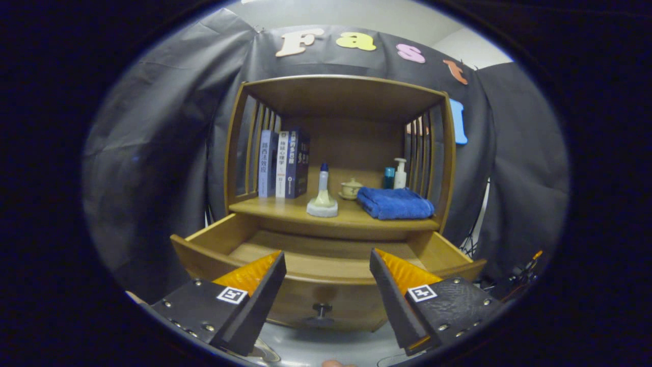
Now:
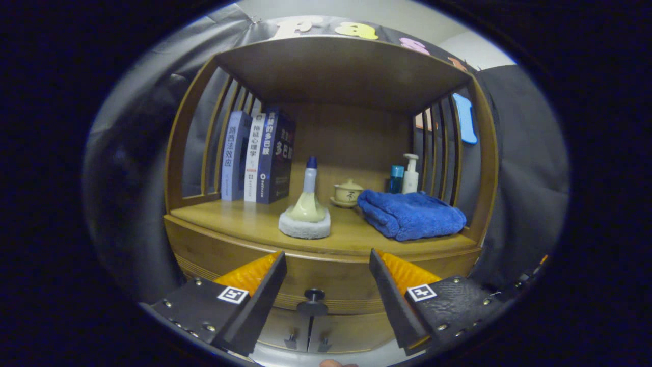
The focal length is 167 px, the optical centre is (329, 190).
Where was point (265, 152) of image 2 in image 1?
[290, 161]
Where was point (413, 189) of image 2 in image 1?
[402, 186]
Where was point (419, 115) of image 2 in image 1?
[409, 124]
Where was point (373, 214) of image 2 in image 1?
[366, 203]
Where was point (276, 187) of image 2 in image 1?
[299, 186]
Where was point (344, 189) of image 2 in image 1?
[349, 187]
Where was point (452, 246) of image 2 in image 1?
[418, 226]
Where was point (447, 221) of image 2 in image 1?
[415, 209]
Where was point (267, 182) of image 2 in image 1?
[293, 183]
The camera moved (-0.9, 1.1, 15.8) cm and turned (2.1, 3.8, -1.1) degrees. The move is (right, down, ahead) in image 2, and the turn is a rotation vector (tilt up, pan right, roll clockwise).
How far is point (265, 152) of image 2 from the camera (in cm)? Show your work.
In image 1: (290, 161)
Lens distortion: too large to triangulate
Depth by eye ≈ 36.0 cm
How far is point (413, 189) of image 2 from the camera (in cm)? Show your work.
In image 1: (402, 186)
Lens distortion: too large to triangulate
Depth by eye ≈ 42.1 cm
